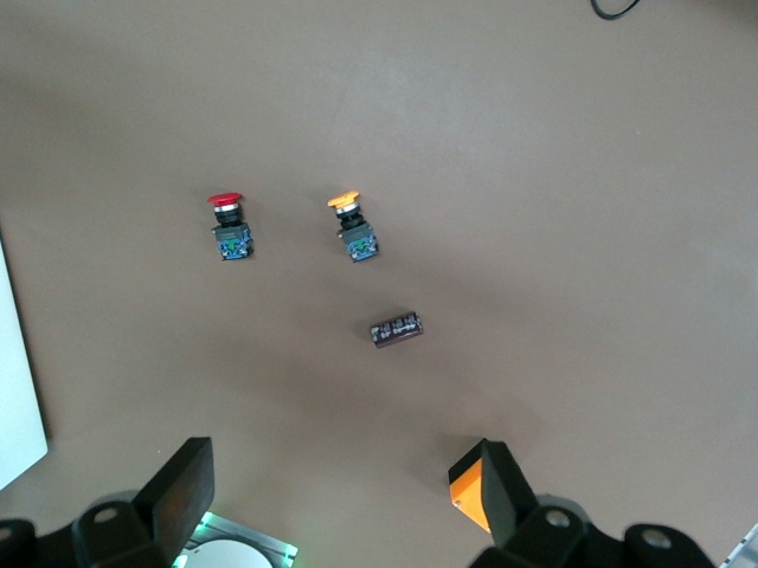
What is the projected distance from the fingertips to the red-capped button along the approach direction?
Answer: 39.9 cm
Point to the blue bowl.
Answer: I can't see the blue bowl here.
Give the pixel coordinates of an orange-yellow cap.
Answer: (344, 200)
